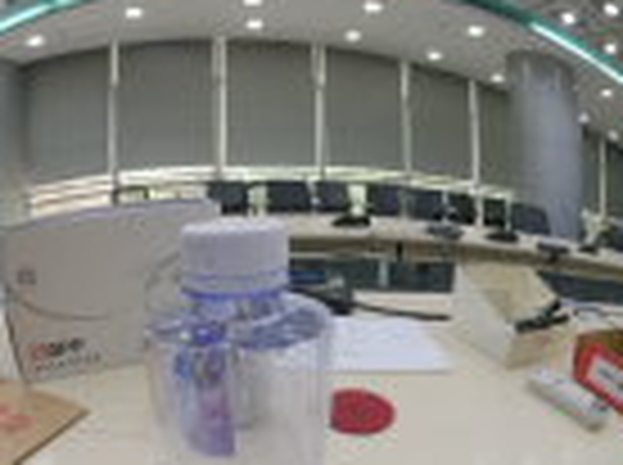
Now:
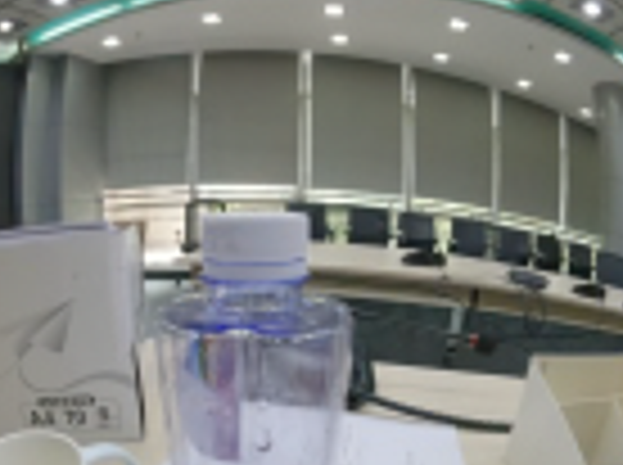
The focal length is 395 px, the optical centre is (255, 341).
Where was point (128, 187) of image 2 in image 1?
[52, 181]
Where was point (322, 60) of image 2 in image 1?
[236, 45]
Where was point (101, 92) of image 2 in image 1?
[22, 91]
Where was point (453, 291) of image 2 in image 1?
[380, 245]
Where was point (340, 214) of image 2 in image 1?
[258, 188]
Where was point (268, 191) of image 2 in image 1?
[187, 173]
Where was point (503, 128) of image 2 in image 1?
[413, 97]
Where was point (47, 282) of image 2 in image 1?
[173, 235]
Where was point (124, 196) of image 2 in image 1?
[48, 191]
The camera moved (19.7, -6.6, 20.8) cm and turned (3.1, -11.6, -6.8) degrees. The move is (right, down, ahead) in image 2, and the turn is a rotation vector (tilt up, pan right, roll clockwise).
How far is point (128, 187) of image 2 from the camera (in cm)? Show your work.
Match in image 1: (52, 181)
Lens distortion: too large to triangulate
Depth by eye ≈ 474.5 cm
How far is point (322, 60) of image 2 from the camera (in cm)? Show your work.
Match in image 1: (236, 45)
Lens distortion: too large to triangulate
Depth by eye ≈ 404.1 cm
